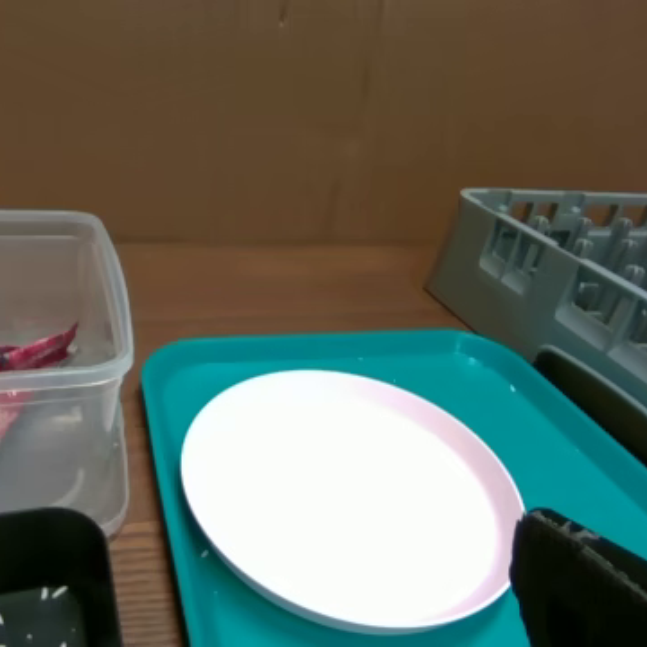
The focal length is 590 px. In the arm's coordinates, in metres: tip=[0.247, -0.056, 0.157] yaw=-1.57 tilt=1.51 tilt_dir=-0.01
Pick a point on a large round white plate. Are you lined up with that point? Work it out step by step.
Large round white plate: pixel (356, 504)
Where the gripper would land, going straight down: below the picture
Offset right in the picture ≈ 0.087 m
Offset up in the picture ≈ 0.165 m
Picture right, in the arm's axes = (cos(yaw), sin(yaw)) = (cos(-1.57), sin(-1.57)) = (0.001, -1.000)
Picture up, in the arm's axes = (-sin(yaw), cos(yaw)) = (1.000, 0.001)
Move = offset right × picture right + offset up × picture up = 0.087 × (0.001, -1.000) + 0.165 × (1.000, 0.001) = (0.165, -0.087) m
Goal = tip + move = (0.247, -0.056) + (0.165, -0.087) = (0.412, -0.143) m
Length of the move = √(0.165² + (-0.087)²) = 0.187 m
Lined up (within 0.02 m)? 0.187 ≥ 0.02, so no
